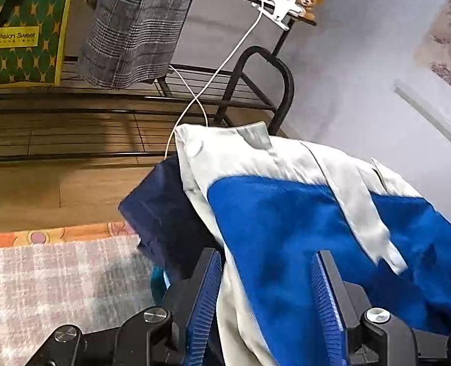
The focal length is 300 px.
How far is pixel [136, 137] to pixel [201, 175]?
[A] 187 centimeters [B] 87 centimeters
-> B
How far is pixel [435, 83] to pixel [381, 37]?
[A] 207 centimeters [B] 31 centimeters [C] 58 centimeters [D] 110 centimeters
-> B
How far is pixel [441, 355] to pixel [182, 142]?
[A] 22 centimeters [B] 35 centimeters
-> A
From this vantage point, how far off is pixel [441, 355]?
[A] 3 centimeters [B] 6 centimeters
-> B
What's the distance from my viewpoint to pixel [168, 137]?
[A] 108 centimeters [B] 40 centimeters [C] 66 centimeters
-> A
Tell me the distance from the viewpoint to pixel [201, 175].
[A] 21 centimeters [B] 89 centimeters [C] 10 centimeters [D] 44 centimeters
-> A
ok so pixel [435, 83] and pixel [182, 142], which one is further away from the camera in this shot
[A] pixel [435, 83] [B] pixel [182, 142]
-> A
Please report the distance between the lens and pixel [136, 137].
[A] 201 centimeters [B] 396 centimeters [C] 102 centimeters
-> C
